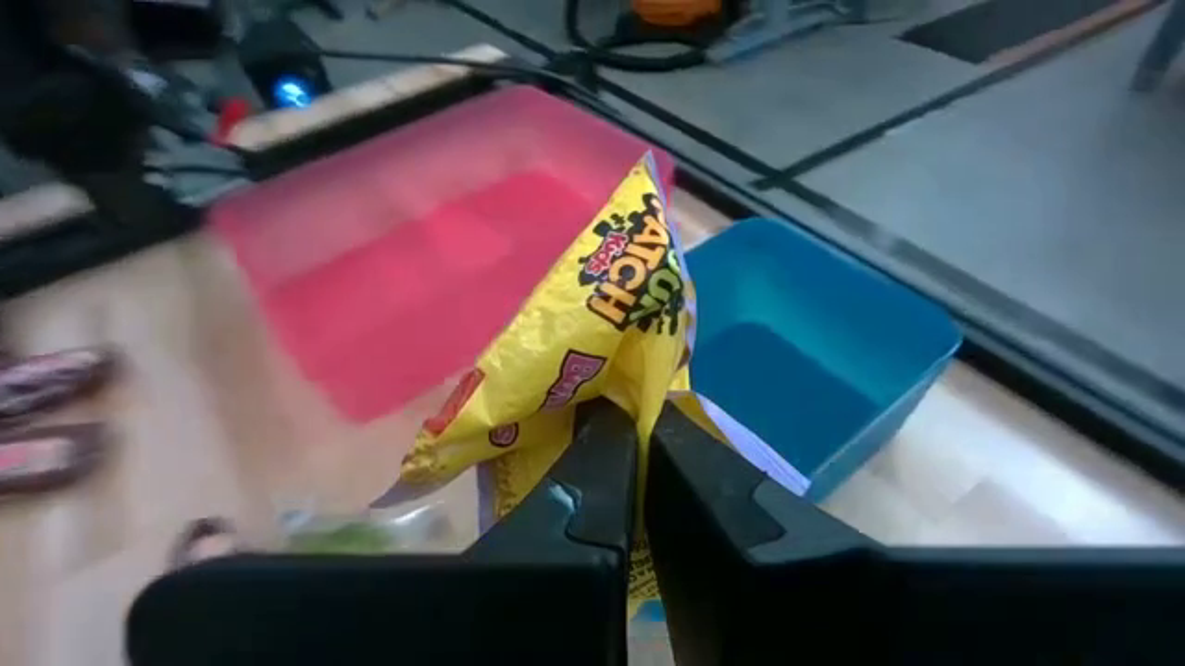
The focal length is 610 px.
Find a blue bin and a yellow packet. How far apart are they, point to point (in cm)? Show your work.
Blue bin: at (824, 345), depth ≈ 33.1 cm
Yellow packet: at (595, 341), depth ≈ 9.6 cm
Offset in the image plane ≈ 12.8 cm
Depth offset = 33.1 - 9.6 = 23.5 cm
Total distance = sqrt(offset in the image plane^2 + depth offset^2) = sqrt(12.8^2 + 23.5^2) = 26.8 cm
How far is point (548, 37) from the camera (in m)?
3.039
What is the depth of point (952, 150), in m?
2.029
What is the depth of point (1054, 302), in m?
1.493
